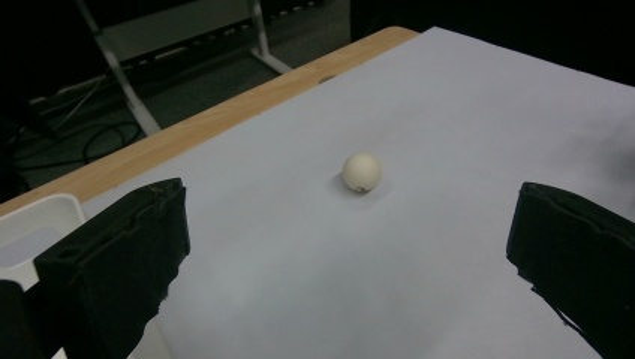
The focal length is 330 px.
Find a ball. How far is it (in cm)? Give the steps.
Pixel: (363, 166)
Endpoints: (342, 172), (381, 172)
Size in the image = 381 − 342 = 39 px
Actual size ≈ 3.9 cm
Distance = focal length × actual size ÷ size in the image = 330 × 3.9 ÷ 39 = 33.0 cm
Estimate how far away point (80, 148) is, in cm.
149.6
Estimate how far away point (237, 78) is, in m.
1.851
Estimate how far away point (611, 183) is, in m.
0.331
